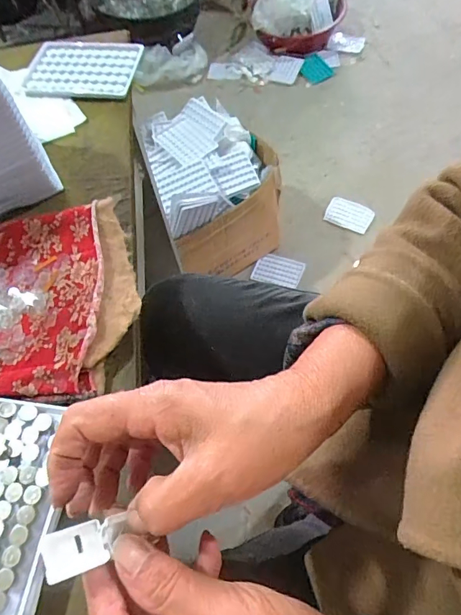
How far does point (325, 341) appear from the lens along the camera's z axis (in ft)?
0.805

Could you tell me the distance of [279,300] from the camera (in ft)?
1.363

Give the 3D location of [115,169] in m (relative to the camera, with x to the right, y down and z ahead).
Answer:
(-0.115, -0.139, 0.433)

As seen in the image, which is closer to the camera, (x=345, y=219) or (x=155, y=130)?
(x=155, y=130)

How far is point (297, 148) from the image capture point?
138.1 cm

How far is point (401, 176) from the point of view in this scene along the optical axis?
1351mm

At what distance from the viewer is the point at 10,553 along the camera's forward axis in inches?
10.20

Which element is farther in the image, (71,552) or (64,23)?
(64,23)

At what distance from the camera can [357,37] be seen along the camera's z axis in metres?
1.611

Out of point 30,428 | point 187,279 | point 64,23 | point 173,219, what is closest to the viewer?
point 30,428

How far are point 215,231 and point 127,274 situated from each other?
2.061 feet

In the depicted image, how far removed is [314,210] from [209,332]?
954mm

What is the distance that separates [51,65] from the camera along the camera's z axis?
19.81 inches

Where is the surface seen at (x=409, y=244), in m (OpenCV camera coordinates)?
(0.114, -0.040, 0.274)

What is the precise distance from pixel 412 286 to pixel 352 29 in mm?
1742

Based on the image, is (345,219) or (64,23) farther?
(64,23)

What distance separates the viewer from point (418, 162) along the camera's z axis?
136.7cm

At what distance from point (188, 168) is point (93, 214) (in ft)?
1.854

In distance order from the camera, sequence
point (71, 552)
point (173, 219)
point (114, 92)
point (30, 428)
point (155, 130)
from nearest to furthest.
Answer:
point (71, 552) < point (30, 428) < point (114, 92) < point (173, 219) < point (155, 130)

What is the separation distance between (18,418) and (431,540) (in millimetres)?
260

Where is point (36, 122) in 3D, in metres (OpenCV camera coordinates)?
(-0.211, -0.201, 0.468)

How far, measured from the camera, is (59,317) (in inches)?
13.41

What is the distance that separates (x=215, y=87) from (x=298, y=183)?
592 millimetres
